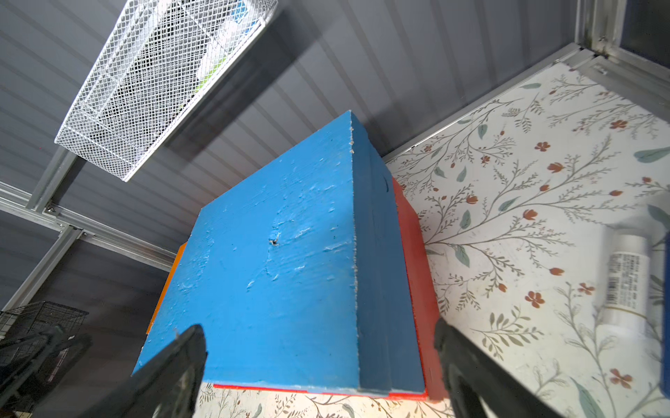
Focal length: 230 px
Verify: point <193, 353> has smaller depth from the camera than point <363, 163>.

yep

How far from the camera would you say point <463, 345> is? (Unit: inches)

3.1 inches

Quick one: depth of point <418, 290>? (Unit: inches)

10.9 inches

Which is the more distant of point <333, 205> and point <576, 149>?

point <576, 149>

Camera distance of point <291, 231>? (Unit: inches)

9.2 inches

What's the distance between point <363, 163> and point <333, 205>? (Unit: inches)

2.5 inches

